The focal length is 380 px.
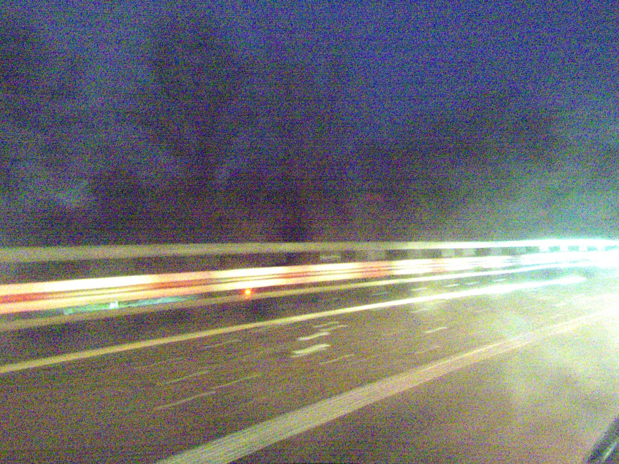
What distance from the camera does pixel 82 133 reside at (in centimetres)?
2361

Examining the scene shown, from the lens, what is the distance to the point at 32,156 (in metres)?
20.4

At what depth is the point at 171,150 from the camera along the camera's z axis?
18.4 meters

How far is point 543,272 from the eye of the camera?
12.6m

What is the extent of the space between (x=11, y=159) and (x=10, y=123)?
88.3 inches

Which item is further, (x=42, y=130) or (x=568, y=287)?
(x=42, y=130)

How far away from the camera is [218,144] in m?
16.7

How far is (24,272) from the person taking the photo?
4.53m

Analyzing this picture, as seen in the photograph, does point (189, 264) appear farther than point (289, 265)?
No

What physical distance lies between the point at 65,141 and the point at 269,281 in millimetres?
18859

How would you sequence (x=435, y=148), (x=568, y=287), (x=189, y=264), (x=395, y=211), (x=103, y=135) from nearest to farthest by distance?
(x=189, y=264) < (x=568, y=287) < (x=103, y=135) < (x=435, y=148) < (x=395, y=211)

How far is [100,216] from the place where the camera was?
21751 mm

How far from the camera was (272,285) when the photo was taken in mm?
6542

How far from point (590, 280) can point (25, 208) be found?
73.1 ft

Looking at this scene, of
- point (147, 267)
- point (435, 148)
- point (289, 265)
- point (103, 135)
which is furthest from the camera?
point (435, 148)

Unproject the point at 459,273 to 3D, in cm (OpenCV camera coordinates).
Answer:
(399, 107, 1012)

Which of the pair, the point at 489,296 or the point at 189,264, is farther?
the point at 489,296

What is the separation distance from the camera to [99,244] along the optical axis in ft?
16.9

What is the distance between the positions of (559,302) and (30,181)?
861 inches

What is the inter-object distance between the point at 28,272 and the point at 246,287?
282 centimetres

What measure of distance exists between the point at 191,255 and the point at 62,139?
1843 centimetres

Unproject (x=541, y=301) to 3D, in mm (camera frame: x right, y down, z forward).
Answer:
(4945, 1415, 8034)

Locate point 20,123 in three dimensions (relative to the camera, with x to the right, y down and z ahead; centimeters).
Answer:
(-1333, -484, 1810)
